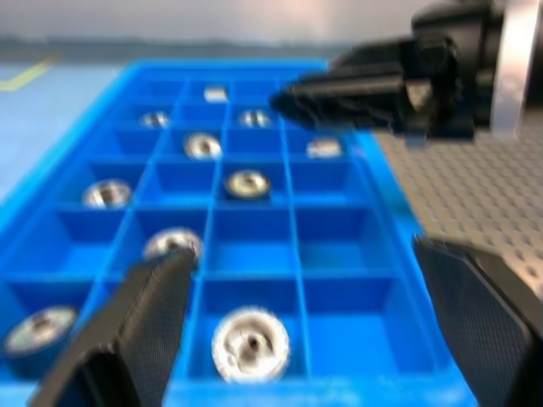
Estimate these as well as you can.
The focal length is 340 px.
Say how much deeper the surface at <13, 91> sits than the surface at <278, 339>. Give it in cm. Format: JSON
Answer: {"value_cm": 38.3}
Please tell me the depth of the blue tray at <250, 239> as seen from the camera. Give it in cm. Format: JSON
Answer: {"value_cm": 24.0}
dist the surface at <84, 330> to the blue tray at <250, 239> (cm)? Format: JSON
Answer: {"value_cm": 17.8}
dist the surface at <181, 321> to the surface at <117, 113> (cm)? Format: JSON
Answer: {"value_cm": 26.8}
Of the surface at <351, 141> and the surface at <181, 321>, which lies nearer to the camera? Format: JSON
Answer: {"value": "surface at <181, 321>"}
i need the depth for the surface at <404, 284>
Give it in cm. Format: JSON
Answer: {"value_cm": 17.3}
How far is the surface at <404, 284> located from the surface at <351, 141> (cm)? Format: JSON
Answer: {"value_cm": 13.3}
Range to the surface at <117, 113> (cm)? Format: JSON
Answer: {"value_cm": 30.3}
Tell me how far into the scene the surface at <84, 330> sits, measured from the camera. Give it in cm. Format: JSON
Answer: {"value_cm": 6.3}
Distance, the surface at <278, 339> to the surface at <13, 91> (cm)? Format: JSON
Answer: {"value_cm": 64.3}
